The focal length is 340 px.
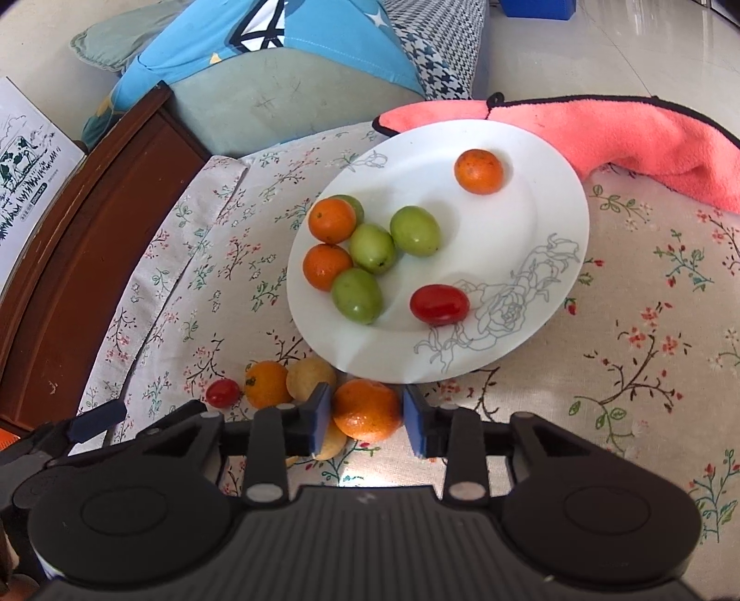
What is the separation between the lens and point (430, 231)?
190 mm

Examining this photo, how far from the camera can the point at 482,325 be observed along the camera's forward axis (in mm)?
162

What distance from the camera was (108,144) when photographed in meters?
0.285

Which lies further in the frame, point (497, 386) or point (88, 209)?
point (88, 209)

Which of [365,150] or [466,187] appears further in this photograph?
[365,150]

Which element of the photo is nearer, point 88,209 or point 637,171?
point 637,171

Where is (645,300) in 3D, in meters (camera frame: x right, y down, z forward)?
(0.151, -0.006, 0.139)

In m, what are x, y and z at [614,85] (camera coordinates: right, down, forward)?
(0.716, -0.648, 0.624)

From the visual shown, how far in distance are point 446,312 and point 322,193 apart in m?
0.162

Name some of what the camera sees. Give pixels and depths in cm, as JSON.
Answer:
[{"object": "mandarin", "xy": [366, 409], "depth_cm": 13.5}, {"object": "cherry tomato", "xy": [440, 304], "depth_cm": 16.8}, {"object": "pink towel", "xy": [625, 134], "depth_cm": 14.4}, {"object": "white plate", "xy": [532, 222], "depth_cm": 17.5}]

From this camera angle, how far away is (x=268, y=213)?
12.89 inches

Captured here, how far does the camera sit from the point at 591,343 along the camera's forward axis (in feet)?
0.476

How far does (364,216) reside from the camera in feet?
0.777

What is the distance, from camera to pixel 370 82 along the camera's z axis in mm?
303

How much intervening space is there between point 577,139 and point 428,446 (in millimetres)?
201

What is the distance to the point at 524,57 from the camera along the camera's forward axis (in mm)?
849

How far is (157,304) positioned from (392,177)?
0.949 ft

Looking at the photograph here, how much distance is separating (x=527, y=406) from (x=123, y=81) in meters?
0.618
